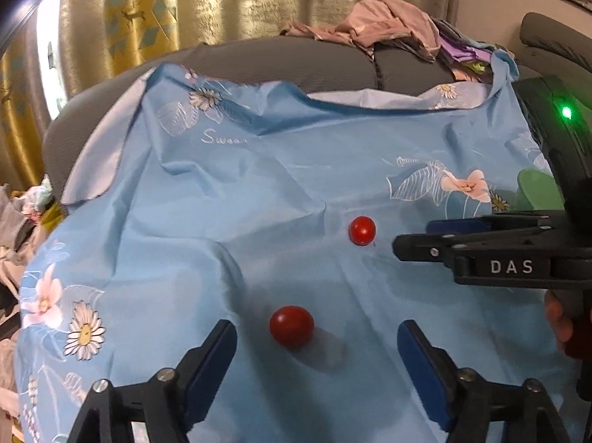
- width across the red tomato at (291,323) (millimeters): 31
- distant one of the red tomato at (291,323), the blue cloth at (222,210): blue cloth
